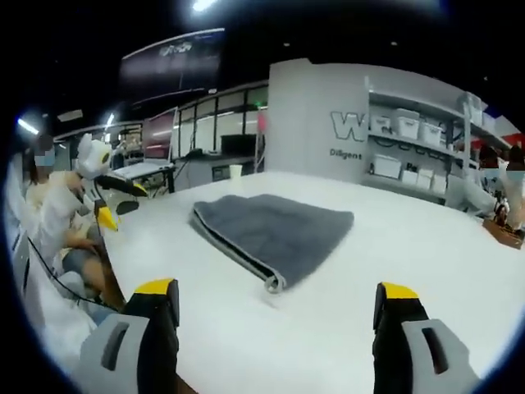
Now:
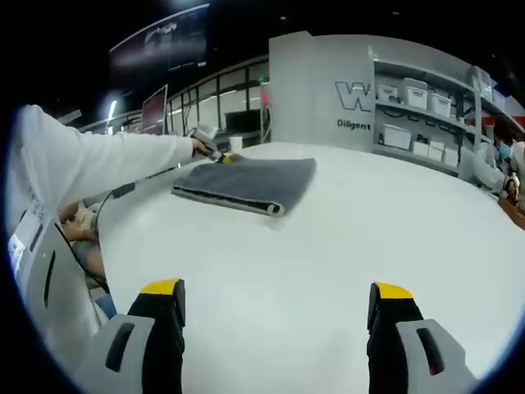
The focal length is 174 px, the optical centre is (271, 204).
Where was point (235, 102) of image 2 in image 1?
[231, 124]
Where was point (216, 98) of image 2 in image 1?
[213, 118]
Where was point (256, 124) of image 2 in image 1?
[251, 149]
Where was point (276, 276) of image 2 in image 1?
[288, 300]
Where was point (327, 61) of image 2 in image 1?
[325, 90]
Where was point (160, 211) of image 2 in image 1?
[171, 236]
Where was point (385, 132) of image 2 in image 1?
[375, 162]
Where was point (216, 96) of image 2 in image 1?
[214, 116]
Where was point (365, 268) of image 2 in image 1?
[358, 292]
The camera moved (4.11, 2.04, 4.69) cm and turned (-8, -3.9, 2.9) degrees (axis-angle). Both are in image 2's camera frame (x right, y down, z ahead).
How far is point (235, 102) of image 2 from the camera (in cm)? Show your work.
In image 1: (231, 124)
Lens distortion: too large to triangulate
Estimated depth ≈ 362.1 cm
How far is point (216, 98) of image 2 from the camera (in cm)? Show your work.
In image 1: (213, 118)
Lens distortion: too large to triangulate
Estimated depth ≈ 383.1 cm
